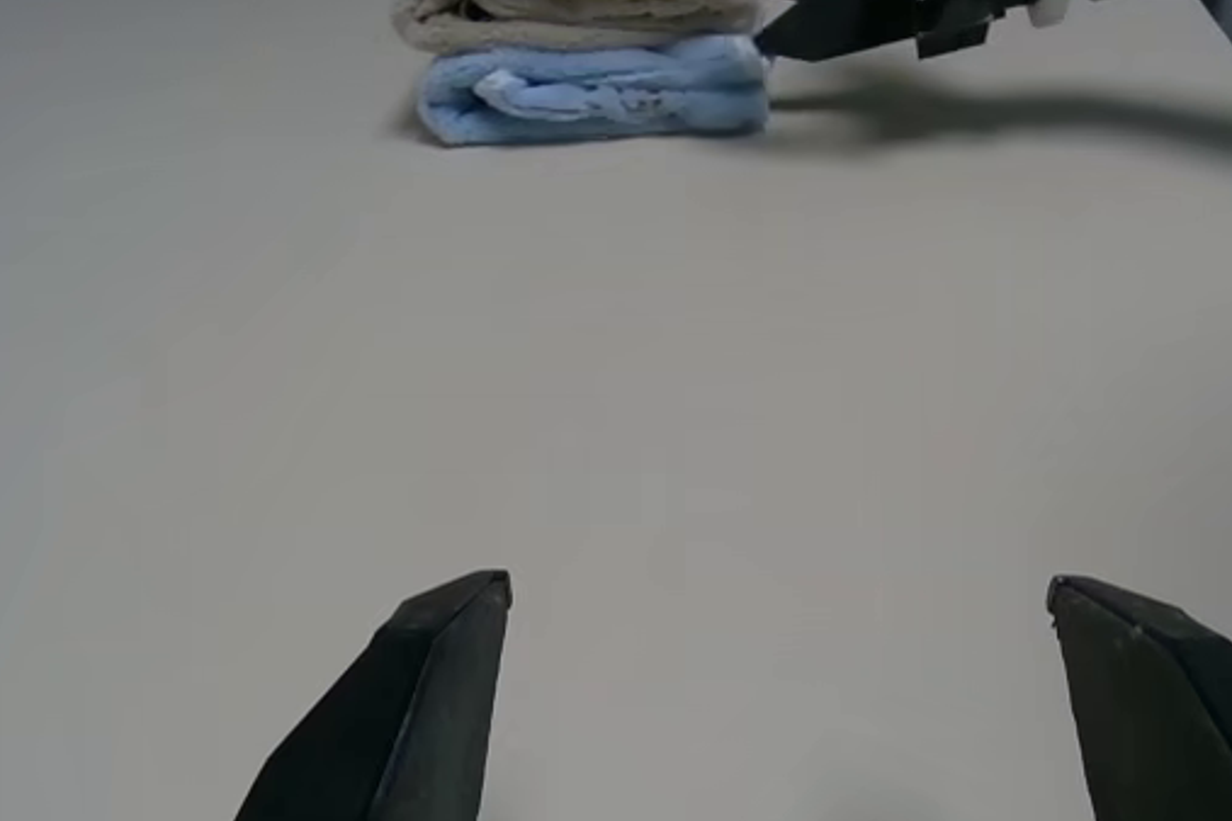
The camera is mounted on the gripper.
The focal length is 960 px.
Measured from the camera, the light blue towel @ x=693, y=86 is 476mm away.
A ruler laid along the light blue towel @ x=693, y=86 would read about 177mm.
